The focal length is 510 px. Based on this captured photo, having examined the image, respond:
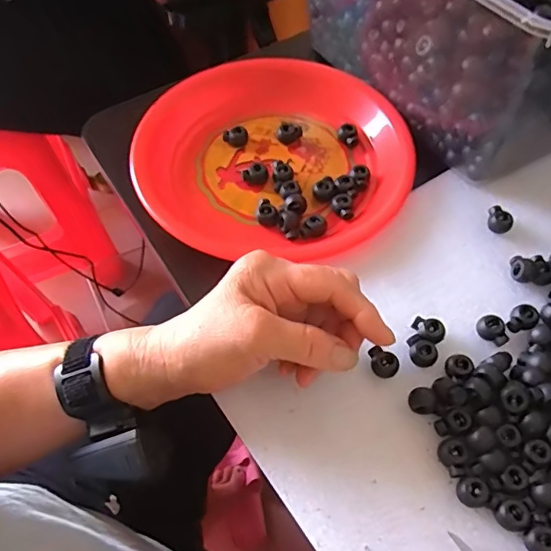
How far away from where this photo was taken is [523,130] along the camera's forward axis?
399mm

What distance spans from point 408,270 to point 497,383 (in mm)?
109

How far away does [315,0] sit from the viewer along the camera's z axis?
20.17 inches

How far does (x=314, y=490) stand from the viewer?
297 mm

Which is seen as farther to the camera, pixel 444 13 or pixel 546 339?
pixel 444 13

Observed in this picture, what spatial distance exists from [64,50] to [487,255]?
0.78 metres

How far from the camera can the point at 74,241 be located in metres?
1.09

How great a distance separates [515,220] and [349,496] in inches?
9.90

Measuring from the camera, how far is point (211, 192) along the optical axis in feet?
1.42

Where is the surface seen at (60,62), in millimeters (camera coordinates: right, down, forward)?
(-363, -355, 871)

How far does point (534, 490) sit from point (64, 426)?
0.29 m

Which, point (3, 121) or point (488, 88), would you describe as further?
point (3, 121)

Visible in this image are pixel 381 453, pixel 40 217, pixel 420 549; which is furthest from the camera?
pixel 40 217

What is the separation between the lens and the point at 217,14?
0.63m

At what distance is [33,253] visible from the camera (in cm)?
105.7

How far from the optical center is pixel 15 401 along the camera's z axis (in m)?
0.32

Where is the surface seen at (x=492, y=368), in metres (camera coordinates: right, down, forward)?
(0.136, 0.060, 0.324)

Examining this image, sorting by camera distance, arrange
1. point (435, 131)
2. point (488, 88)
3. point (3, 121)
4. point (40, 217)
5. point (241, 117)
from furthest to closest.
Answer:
point (40, 217), point (3, 121), point (241, 117), point (435, 131), point (488, 88)

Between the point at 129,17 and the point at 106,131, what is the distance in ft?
1.66

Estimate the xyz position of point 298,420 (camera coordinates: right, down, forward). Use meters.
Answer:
(0.015, 0.095, 0.326)

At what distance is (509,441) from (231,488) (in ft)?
2.49

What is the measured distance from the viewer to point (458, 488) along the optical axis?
0.963ft

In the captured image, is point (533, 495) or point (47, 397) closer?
point (533, 495)
